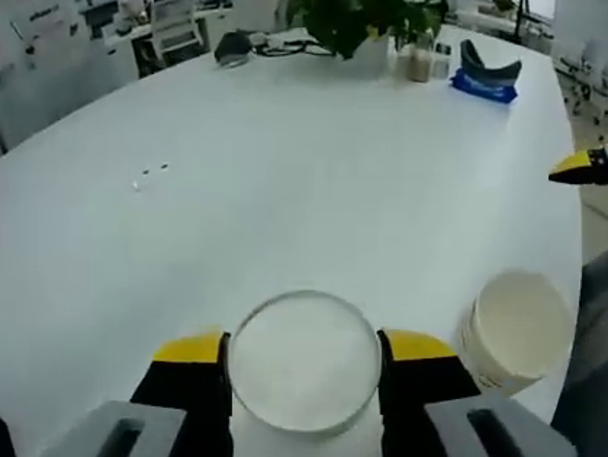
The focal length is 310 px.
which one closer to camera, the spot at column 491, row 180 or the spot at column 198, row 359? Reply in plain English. Between the spot at column 198, row 359 and the spot at column 491, row 180, the nearer to the camera turns out to be the spot at column 198, row 359.
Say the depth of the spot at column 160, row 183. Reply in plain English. From the look of it, the spot at column 160, row 183 is 422 mm from the camera.
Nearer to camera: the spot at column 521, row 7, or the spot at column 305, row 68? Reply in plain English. Measured from the camera, the closer of the spot at column 521, row 7 and the spot at column 305, row 68 is the spot at column 305, row 68.
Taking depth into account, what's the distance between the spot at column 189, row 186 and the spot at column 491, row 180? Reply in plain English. Straight-line distance, the spot at column 189, row 186 to the spot at column 491, row 180: 445 mm.
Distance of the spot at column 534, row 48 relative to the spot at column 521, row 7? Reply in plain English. The Euclidean distance from the spot at column 521, row 7 to the spot at column 534, row 48 measures 484 mm.
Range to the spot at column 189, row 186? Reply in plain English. The spot at column 189, row 186 has a depth from the camera of 415 mm.
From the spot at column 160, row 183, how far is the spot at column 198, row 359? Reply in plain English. The segment joining the spot at column 160, row 183 and the spot at column 198, row 359 has a length of 394 mm.
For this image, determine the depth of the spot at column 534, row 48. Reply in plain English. The distance between the lens and the spot at column 534, row 48 is 1957 mm.
